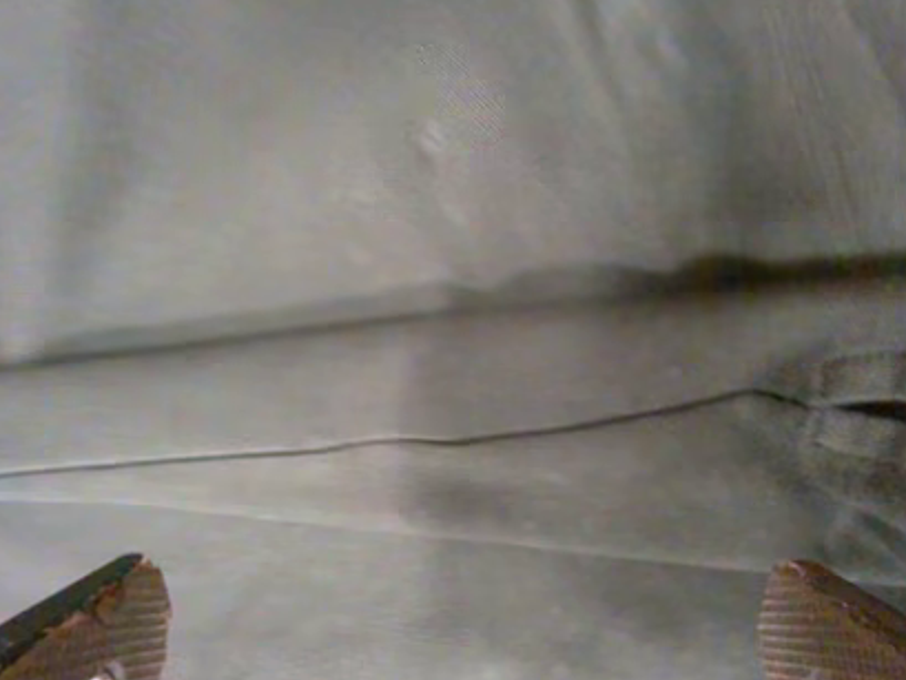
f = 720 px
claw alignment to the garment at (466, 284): Right: 0 mm / up: 9 mm
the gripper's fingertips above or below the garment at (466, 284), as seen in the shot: Below
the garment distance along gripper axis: 94 mm
